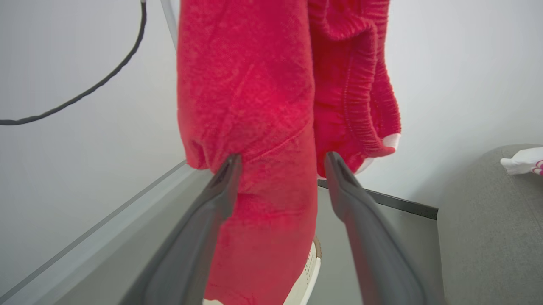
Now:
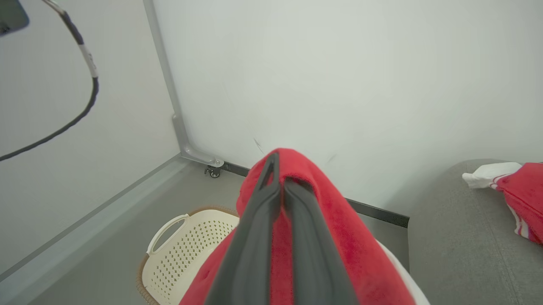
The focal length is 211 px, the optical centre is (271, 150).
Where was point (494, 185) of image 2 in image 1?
[538, 170]
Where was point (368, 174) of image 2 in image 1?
[393, 165]
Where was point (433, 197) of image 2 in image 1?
[466, 186]
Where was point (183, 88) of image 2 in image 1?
hidden
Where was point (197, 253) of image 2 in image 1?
hidden
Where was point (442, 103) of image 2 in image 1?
[474, 86]
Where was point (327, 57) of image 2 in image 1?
hidden
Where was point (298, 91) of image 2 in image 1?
hidden
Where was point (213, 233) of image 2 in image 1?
hidden
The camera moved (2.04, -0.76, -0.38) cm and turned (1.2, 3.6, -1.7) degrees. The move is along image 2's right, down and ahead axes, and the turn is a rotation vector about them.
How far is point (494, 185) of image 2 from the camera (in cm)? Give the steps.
Same point in image 1: (538, 170)
Lens distortion: too large to triangulate
Estimated depth ≈ 27.2 cm
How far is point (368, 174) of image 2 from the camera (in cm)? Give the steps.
Same point in image 1: (393, 165)
Lens distortion: small
With the camera's turn undone = (393, 165) rotated by (-1.2, -3.6, 1.7) degrees = (376, 172)
Shift in x = 376 - 368 = 8 px, too small to triangulate
Estimated depth ≈ 60.5 cm
